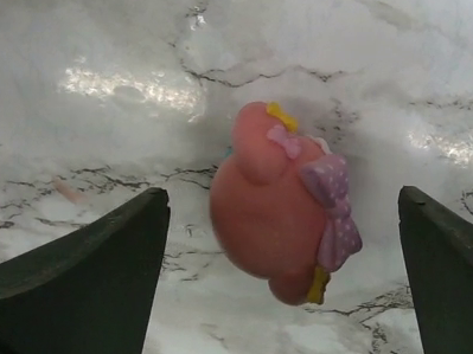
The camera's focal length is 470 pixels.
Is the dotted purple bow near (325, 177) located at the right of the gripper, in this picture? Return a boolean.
true
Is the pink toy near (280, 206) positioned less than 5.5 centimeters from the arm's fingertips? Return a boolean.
true
